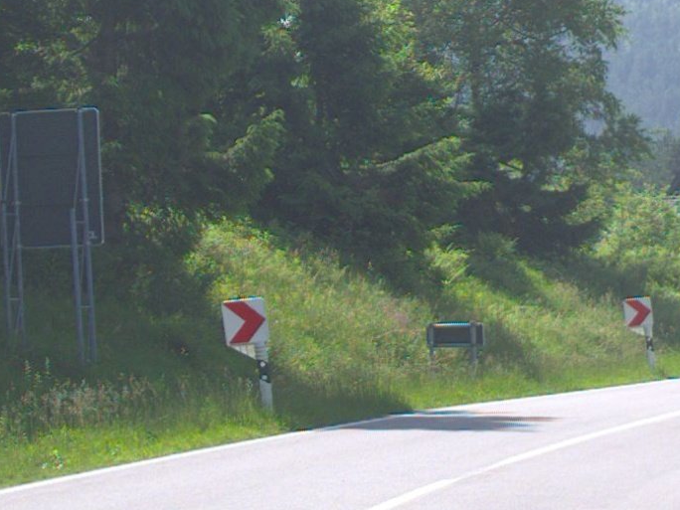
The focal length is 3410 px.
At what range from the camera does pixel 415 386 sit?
45.7 metres

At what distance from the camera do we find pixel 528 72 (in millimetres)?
78474

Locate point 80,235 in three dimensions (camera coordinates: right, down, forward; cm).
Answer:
(-309, -23, 4055)

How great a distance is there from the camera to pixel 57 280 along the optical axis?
147ft

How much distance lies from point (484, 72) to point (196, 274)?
3263 cm

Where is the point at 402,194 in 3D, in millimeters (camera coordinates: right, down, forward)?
(1118, -1086, 61006)

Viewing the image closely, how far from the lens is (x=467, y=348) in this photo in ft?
180

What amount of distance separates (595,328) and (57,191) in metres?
26.5

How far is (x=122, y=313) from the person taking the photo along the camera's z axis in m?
43.9

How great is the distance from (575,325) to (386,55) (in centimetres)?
680

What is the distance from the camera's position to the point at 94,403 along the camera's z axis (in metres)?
37.9

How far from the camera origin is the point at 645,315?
6968cm

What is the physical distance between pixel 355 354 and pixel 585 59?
28951 millimetres

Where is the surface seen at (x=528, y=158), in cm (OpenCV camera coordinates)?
(424, -216, 7681)

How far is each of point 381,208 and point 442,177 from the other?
8.24 ft

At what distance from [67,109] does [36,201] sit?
21.4ft

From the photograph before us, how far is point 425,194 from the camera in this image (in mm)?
62563

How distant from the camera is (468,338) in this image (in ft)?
179
